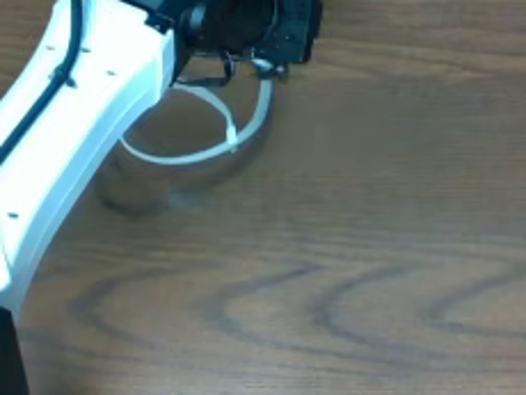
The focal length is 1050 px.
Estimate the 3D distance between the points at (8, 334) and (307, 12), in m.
0.34
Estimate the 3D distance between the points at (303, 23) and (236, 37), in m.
0.05
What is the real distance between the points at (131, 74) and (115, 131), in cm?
3.3
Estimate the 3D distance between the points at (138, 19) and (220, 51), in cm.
20.5
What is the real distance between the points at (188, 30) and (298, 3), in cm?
16.0
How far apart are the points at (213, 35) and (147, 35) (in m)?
0.07
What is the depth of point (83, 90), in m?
0.51
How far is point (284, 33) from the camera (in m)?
0.71
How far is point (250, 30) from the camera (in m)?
0.68
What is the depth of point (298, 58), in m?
0.71
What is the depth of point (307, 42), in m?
0.70
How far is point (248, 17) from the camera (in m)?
0.67
